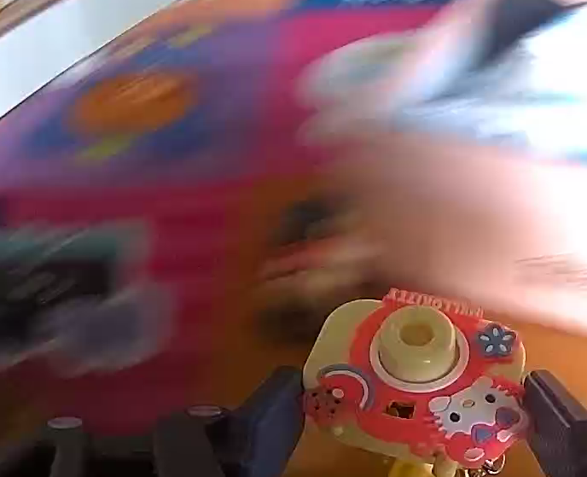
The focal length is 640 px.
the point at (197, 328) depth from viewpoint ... 248 mm
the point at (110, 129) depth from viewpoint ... 377 mm
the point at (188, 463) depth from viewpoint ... 82 mm
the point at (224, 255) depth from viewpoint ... 279 mm
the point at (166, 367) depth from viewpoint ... 234 mm
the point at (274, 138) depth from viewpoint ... 349 mm
